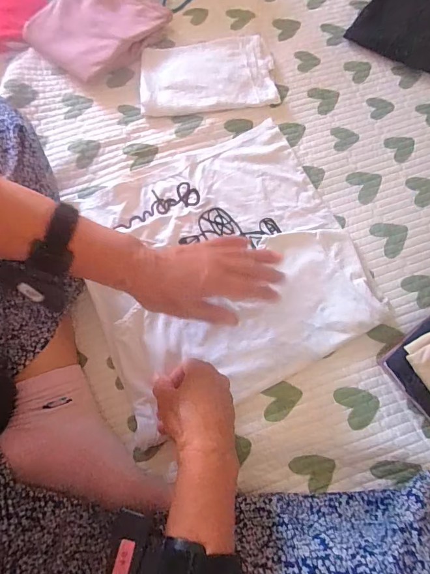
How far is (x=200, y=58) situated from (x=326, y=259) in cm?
38.4

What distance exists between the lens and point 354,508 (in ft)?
1.247

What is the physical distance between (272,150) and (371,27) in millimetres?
291

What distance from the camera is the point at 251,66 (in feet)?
1.936

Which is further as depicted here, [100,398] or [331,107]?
[331,107]

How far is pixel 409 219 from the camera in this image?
518 millimetres

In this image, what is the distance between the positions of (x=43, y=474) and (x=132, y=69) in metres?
0.591

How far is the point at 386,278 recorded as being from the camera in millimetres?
487

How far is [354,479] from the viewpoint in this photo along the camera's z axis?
41.3 centimetres

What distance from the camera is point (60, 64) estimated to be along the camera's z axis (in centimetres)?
59.1

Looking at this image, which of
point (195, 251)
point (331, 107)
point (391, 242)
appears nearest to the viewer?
point (195, 251)

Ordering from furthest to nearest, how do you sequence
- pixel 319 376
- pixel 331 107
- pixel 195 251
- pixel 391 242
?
pixel 331 107, pixel 391 242, pixel 319 376, pixel 195 251

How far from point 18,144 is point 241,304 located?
31.4cm

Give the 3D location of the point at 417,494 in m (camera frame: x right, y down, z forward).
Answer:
(0.192, 0.197, 0.356)

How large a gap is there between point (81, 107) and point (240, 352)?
1.454ft

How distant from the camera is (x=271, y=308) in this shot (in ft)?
1.541

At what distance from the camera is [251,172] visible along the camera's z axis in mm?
541

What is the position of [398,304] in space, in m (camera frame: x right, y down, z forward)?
(0.233, 0.023, 0.477)

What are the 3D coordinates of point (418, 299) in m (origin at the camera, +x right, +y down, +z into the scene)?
(0.261, 0.016, 0.482)

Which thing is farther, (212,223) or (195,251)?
(212,223)

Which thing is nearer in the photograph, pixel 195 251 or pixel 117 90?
pixel 195 251

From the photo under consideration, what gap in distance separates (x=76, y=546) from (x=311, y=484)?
0.242m

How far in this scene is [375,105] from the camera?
1.920 feet
